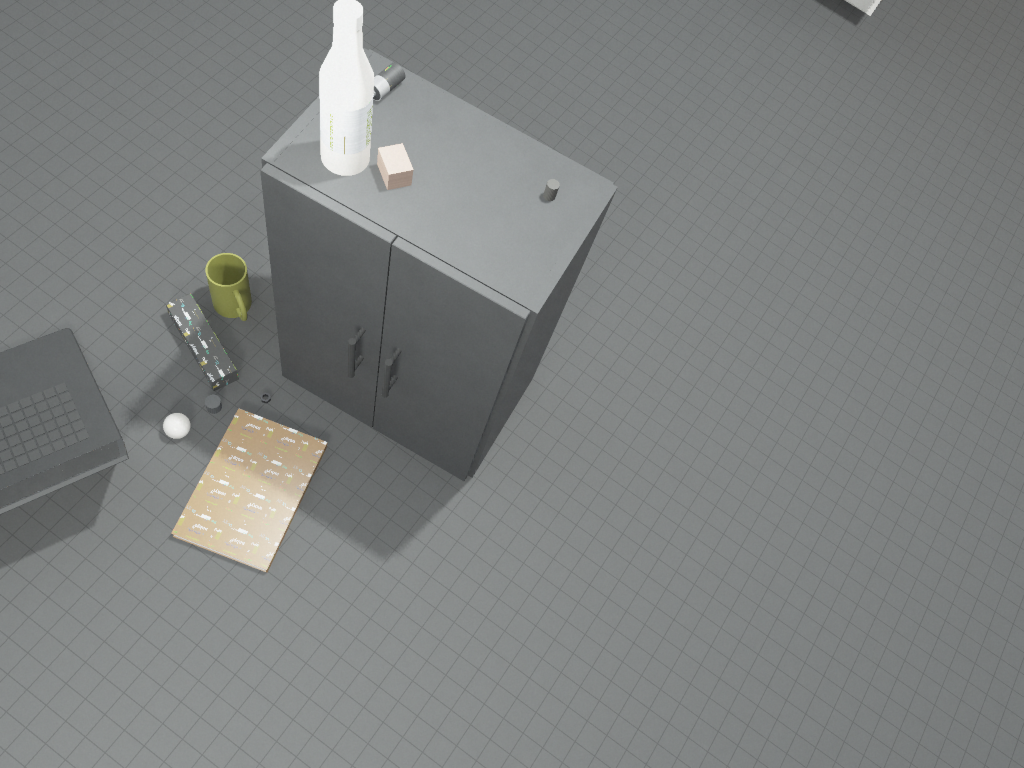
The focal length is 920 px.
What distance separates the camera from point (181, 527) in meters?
1.455

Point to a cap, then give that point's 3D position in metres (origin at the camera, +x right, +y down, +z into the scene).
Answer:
[551, 190], at (0.049, -0.242, 1.149)

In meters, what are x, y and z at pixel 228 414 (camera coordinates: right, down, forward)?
(-0.485, 0.052, 1.570)

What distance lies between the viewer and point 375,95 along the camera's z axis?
1.180m

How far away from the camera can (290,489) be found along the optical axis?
1.513m

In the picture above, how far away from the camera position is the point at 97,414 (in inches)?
59.75

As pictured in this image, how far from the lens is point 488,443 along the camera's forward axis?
1.511 metres

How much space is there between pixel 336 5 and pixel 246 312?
75.3cm

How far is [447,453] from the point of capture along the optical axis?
1526mm

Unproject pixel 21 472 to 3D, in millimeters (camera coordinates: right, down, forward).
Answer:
(-778, 140, 1456)

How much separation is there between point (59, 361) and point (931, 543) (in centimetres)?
158.1

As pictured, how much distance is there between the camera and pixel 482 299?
1.098m

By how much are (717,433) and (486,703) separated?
0.653 metres

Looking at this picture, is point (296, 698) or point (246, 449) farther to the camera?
point (246, 449)

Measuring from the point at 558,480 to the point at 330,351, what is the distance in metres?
0.468

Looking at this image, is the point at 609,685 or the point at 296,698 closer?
the point at 296,698

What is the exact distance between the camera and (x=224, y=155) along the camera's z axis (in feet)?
5.900

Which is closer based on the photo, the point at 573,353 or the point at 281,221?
the point at 281,221

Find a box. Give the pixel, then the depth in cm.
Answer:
(202, 342), 157.7 cm
